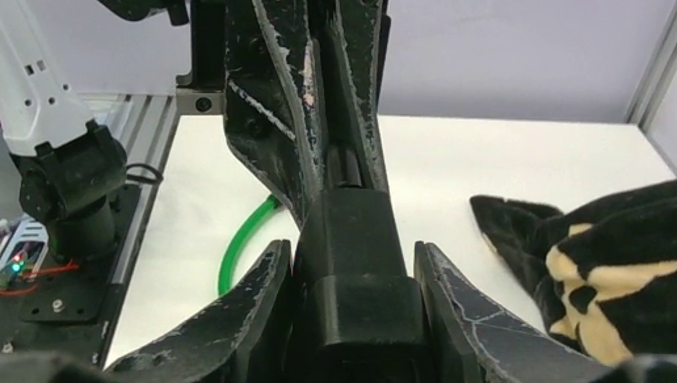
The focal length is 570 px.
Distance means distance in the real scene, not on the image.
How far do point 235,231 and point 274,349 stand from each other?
21.66 inches

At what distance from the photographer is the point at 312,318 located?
0.107 meters

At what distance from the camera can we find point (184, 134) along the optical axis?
0.781 meters

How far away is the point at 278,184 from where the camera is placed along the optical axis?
191 millimetres

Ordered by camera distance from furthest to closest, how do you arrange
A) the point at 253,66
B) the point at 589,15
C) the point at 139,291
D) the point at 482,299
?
1. the point at 589,15
2. the point at 139,291
3. the point at 253,66
4. the point at 482,299

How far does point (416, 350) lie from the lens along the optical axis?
10.0cm

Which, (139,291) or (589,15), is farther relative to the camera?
(589,15)

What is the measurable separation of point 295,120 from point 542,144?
721 millimetres

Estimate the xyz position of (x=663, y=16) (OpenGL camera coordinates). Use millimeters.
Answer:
(472, 254, -795)

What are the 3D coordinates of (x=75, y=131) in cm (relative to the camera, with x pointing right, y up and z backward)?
(-23.0, 5.3, -50.9)

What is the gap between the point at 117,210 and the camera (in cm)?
64.2

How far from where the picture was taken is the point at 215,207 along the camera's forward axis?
2.202 ft

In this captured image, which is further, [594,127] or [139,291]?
[594,127]

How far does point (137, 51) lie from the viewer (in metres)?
0.812

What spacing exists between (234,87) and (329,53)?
0.147 ft

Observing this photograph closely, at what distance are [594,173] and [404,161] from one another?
0.264 m

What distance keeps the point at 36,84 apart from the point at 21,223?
0.221 meters

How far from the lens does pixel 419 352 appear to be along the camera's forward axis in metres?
0.101

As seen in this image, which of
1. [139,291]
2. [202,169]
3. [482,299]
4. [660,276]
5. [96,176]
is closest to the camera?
[482,299]

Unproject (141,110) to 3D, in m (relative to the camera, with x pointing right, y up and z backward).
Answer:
(-0.280, 0.115, -0.821)

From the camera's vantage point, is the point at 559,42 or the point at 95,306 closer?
the point at 95,306

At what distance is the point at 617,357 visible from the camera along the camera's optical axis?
0.438 metres

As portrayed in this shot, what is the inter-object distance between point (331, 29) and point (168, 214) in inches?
20.88
